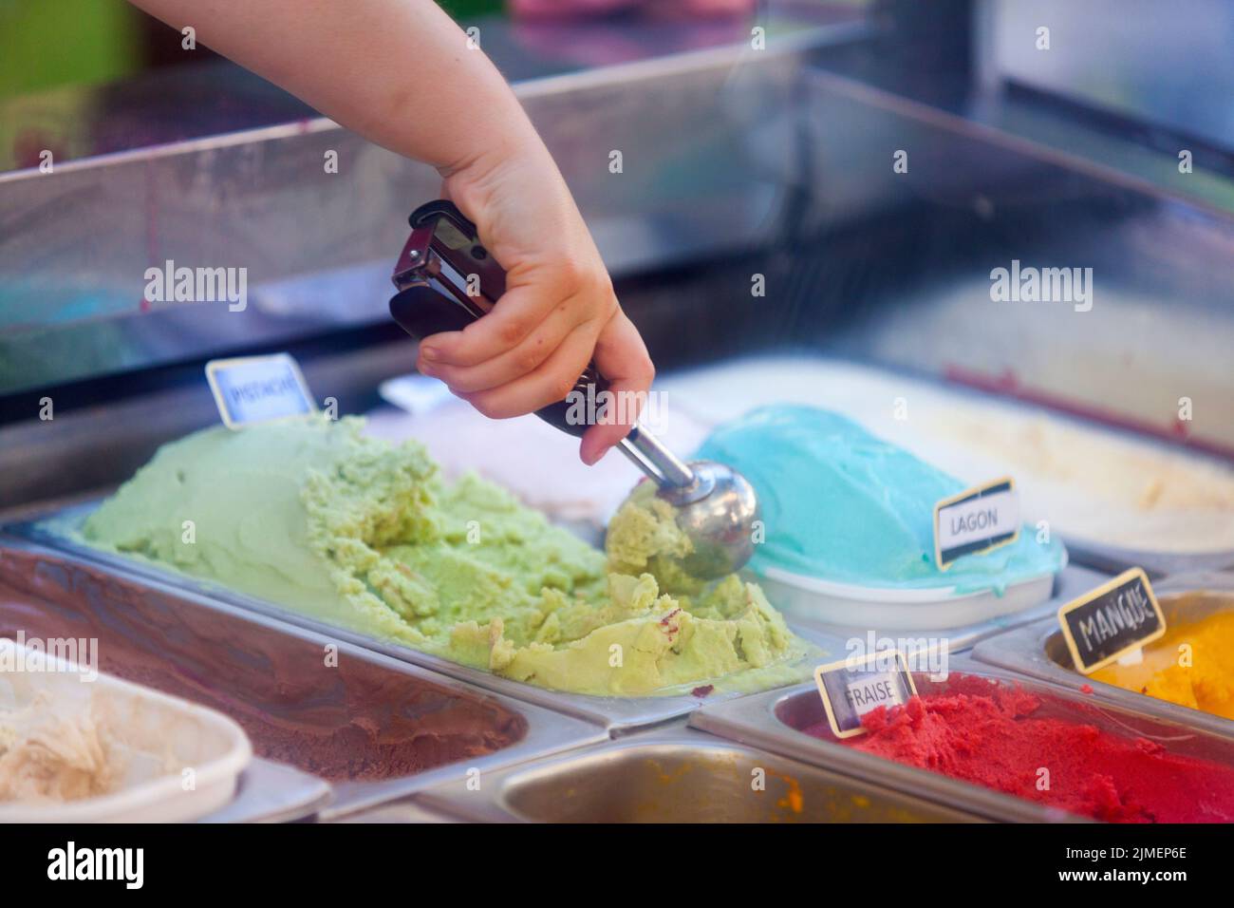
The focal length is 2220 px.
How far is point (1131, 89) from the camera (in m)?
1.312
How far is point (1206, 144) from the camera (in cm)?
127.3
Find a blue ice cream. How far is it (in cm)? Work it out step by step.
Position in the image: (859, 505)
Edge pixels: (707, 439), (1052, 572)
Apparent span = √((1052 - 707)² + (572 - 439)²) = 370 px
True span ≈ 17.6 cm
Distance from the camera = focal length × true span / apparent span = 2220 × 17.6 / 370 = 105.6 cm
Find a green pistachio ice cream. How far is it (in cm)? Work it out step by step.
Position in the image: (439, 561)
Edge pixels: (127, 482), (803, 665)
Apparent span = √((803 - 127)² + (665 - 482)²) = 700 px
True span ≈ 32.3 cm
Distance from the camera = focal length × true span / apparent span = 2220 × 32.3 / 700 = 102.4 cm
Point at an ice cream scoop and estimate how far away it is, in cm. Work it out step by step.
Position in the image: (472, 293)
Edge pixels: (408, 241), (749, 553)
Apparent span = √((749 - 408)² + (553 - 241)²) = 462 px
True span ≈ 19.2 cm
Distance from the camera = focal length × true span / apparent span = 2220 × 19.2 / 462 = 92.3 cm
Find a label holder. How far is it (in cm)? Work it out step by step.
Position in the image: (1098, 595)
Edge pixels: (1070, 652), (1151, 584)
Apparent span = √((1151 - 1070)² + (652 - 584)²) = 106 px
True span ≈ 4.9 cm
Distance from the camera = focal length × true span / apparent span = 2220 × 4.9 / 106 = 102.6 cm
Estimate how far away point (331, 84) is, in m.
0.852
